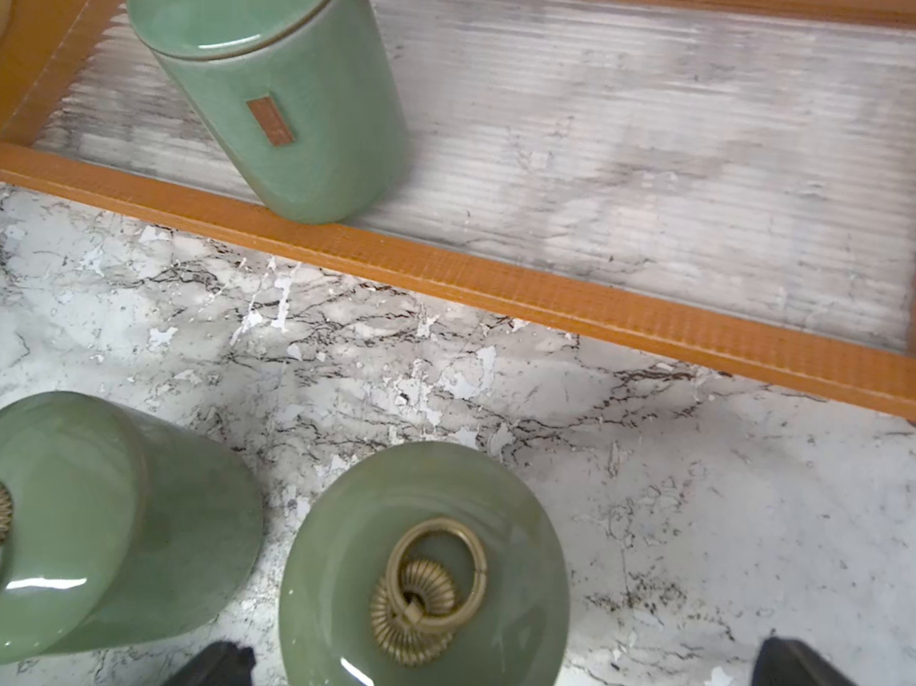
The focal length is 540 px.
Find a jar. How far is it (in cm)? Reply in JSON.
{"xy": [424, 648], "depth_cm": 11.7}
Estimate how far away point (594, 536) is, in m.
0.206
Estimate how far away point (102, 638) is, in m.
0.163
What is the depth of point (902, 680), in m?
0.178
